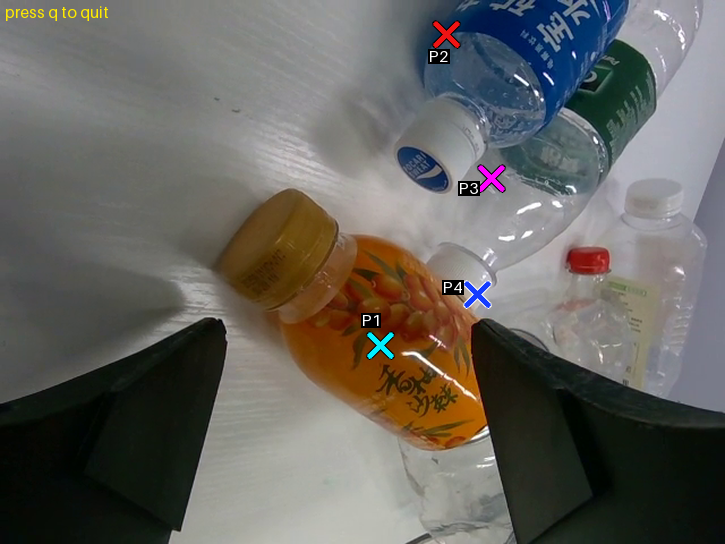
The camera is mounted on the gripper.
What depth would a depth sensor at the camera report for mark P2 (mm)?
172
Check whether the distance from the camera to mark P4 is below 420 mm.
yes
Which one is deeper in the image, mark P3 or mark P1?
mark P3
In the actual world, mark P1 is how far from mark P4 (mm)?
75
